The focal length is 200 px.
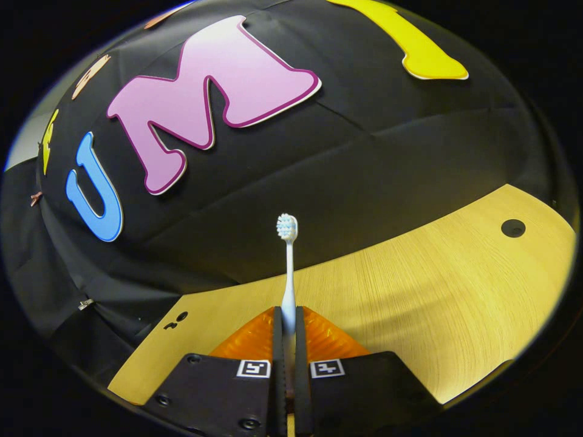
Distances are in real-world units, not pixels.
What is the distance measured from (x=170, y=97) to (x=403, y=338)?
51.7 cm

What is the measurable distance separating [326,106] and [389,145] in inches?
4.49

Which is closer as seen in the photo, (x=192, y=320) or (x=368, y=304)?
(x=368, y=304)

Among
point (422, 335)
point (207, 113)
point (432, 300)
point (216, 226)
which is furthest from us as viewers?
point (216, 226)

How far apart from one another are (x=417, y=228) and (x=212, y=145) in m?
0.413

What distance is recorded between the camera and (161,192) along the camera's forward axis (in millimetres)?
307

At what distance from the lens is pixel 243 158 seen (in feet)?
0.904

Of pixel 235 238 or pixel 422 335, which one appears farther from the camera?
pixel 235 238

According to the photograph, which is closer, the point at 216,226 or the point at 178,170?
the point at 178,170

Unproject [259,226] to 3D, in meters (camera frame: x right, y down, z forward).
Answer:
(-0.059, 0.017, 0.350)

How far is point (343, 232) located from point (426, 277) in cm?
17.6

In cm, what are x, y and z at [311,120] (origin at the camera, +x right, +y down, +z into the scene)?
(2.8, -15.5, 24.0)

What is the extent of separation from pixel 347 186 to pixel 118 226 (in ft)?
1.797

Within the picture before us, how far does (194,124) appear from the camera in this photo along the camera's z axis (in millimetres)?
244

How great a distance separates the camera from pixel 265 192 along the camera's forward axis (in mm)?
307

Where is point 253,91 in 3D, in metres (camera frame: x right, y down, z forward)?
(-0.052, -0.205, 0.217)

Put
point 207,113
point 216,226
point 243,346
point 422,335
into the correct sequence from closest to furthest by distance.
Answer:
1. point 243,346
2. point 422,335
3. point 207,113
4. point 216,226

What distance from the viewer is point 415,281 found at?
23.7 centimetres

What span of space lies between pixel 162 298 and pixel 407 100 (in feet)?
3.121

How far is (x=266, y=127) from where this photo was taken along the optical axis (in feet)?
0.816

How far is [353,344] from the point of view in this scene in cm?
7.6

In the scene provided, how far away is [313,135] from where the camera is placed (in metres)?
0.252

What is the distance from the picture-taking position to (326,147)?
0.261 metres
